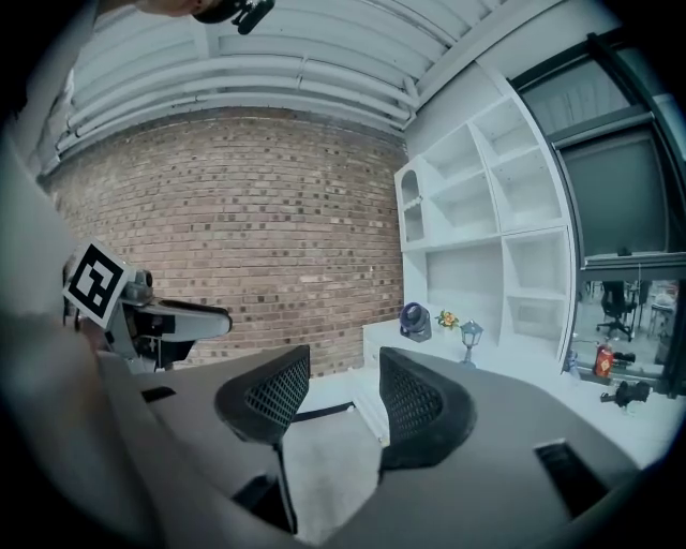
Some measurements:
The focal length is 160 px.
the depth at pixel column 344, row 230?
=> 115.4 cm
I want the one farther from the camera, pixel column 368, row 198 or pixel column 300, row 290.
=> pixel column 368, row 198
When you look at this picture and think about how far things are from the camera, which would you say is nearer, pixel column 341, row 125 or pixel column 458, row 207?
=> pixel column 458, row 207
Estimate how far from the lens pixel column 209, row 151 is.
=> 82.0 cm
